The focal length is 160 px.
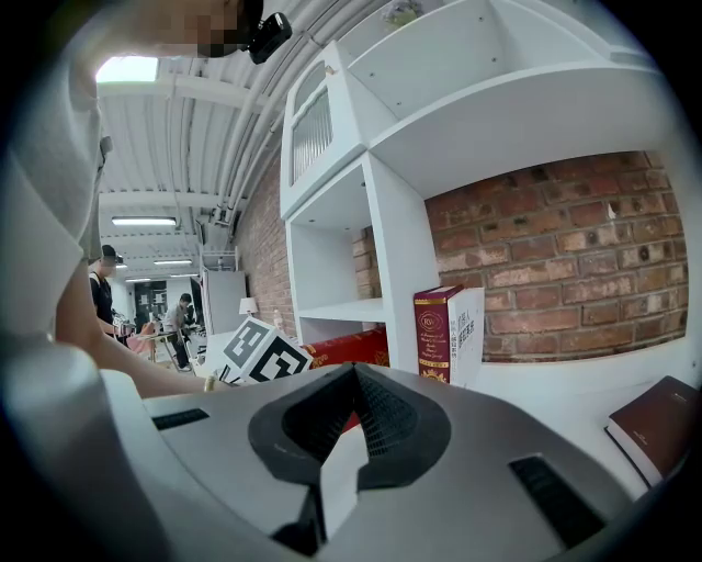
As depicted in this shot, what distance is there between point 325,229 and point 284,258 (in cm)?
81.7

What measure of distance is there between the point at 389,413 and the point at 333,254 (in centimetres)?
46.2

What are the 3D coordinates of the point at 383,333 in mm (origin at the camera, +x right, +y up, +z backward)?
(64, -114, -347)

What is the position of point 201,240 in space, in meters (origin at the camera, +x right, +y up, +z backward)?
(-3.467, 0.905, -2.923)

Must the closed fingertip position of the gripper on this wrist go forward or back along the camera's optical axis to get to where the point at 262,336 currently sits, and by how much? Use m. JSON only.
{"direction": "forward", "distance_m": 0.056}

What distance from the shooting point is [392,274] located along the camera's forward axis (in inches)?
8.45

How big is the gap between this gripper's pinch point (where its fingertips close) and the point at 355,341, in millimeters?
210

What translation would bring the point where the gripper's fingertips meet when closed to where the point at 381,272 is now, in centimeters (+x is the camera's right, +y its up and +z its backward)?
(4.3, 6.4, -11.0)

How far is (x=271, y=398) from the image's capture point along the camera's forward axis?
63 mm

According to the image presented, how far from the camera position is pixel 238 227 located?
2.650m

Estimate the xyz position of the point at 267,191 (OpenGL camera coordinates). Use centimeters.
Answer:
(-89.9, 92.5, -148.1)

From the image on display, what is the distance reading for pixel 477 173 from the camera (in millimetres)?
273

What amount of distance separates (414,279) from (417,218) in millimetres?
143

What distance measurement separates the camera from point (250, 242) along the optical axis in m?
1.949

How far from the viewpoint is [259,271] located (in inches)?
65.86

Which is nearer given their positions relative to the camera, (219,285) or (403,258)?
(403,258)

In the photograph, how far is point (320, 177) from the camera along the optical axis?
280mm

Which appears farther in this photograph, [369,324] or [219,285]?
[219,285]

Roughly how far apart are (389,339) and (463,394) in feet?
0.493

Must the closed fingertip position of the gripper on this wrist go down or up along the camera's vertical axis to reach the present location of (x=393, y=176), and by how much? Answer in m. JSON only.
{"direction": "up", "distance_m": 0.243}

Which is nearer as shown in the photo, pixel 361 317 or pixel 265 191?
pixel 361 317

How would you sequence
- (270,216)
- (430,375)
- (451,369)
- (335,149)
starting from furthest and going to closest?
(270,216) > (335,149) > (430,375) > (451,369)

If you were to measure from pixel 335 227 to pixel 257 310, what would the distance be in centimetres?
168.8

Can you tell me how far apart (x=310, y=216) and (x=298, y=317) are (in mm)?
255

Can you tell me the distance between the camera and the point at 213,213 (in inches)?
99.08

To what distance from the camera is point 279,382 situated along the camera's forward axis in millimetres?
81

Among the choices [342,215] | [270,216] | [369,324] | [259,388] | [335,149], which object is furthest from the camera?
[270,216]
